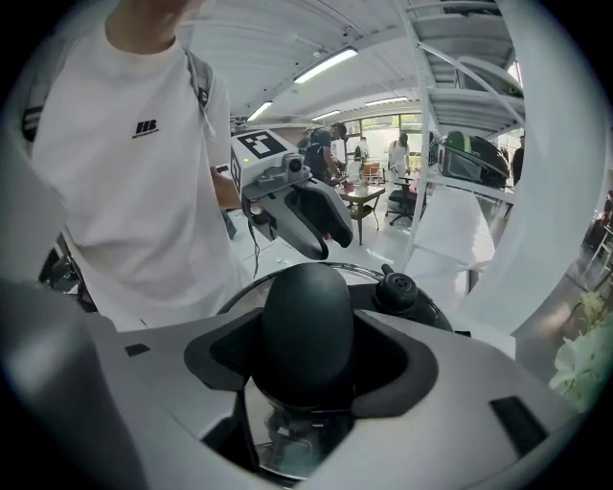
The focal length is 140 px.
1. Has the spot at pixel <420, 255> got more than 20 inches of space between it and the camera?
Yes.
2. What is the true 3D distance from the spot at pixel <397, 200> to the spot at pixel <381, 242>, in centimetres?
87.3 centimetres.
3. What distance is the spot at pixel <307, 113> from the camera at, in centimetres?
426.3 centimetres.
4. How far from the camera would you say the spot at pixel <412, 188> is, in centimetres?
215.6 centimetres.
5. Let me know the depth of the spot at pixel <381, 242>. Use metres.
1.948 metres.
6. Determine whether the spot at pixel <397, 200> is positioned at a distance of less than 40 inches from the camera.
No.
